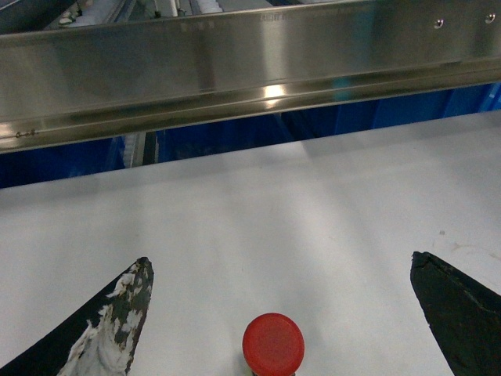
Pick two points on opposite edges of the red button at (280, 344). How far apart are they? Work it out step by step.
True size ~ 3.6 cm
Endpoints: (243, 344), (304, 344)
Size in pixels = 304 - 243 = 61 px
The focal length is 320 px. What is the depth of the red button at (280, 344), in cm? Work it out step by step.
Depth = focal length * true size / size in pixels = 320 * 3.6 / 61 = 18.9 cm
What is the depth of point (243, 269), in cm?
30.3
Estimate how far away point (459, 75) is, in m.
0.352
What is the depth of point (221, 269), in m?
0.303
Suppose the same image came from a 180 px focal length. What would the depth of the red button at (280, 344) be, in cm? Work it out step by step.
Depth = focal length * true size / size in pixels = 180 * 3.6 / 61 = 10.6 cm
